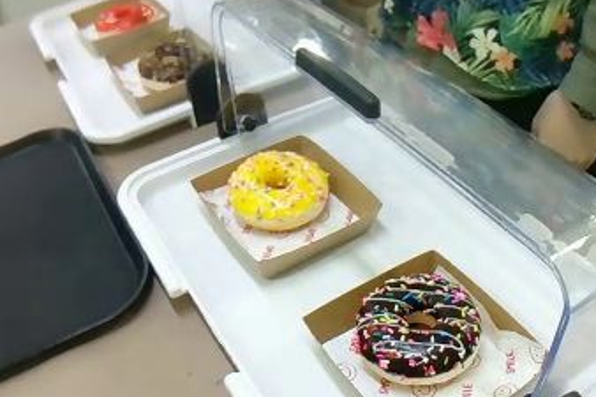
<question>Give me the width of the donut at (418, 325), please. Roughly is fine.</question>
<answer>Around 9 cm</answer>
